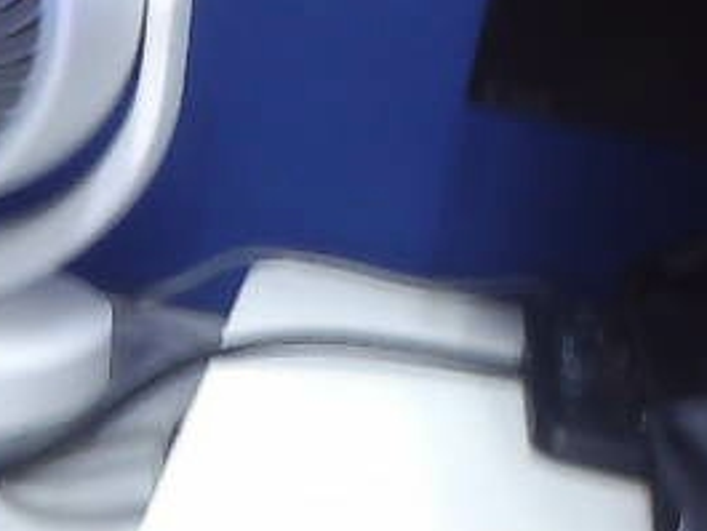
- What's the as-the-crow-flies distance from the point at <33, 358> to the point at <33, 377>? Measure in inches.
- ~0.3 inches
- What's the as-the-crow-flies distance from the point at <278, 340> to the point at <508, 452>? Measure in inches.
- ~5.0 inches
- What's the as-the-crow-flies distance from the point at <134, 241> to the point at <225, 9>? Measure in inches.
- ~6.1 inches
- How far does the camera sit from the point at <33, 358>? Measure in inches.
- Its depth is about 20.2 inches.
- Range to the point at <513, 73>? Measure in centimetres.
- Roughly 59.3 centimetres from the viewpoint.
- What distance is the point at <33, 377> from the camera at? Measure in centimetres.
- Looks like 51.0 centimetres.
